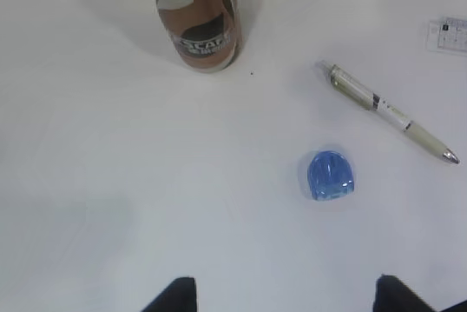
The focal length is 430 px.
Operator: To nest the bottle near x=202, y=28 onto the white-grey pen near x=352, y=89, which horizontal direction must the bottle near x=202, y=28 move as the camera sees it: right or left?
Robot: right
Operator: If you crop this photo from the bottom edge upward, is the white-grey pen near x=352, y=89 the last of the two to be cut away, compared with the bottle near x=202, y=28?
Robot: no
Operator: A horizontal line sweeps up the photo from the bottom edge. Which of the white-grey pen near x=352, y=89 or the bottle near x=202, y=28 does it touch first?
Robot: the white-grey pen
